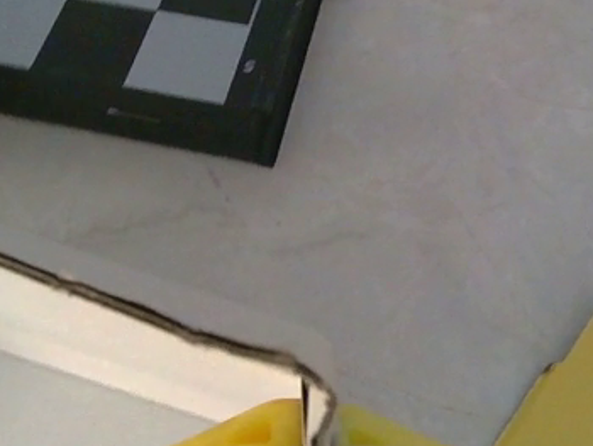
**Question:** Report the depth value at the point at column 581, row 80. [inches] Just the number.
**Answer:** 11.9

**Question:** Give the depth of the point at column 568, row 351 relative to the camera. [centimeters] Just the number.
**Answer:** 24.9

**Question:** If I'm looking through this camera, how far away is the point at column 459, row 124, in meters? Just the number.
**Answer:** 0.293

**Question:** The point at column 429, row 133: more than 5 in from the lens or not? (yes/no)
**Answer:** Yes.

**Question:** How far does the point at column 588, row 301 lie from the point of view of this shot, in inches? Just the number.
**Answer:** 10.1

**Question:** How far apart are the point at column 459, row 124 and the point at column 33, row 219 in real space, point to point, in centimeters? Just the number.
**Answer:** 18.8

